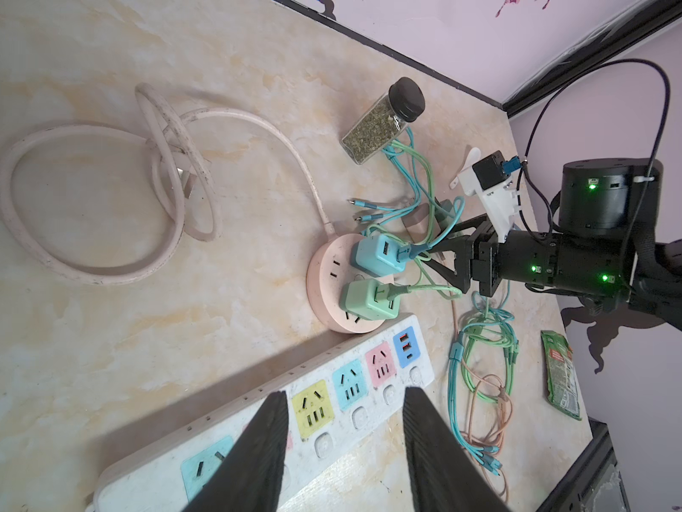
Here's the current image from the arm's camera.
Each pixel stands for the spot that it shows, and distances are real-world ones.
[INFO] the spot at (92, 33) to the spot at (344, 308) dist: 12.5 inches.
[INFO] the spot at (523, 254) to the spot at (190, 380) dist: 13.6 inches.
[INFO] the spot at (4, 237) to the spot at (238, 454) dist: 9.5 inches.
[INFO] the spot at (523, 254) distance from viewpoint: 12.4 inches.
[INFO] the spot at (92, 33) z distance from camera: 9.4 inches.
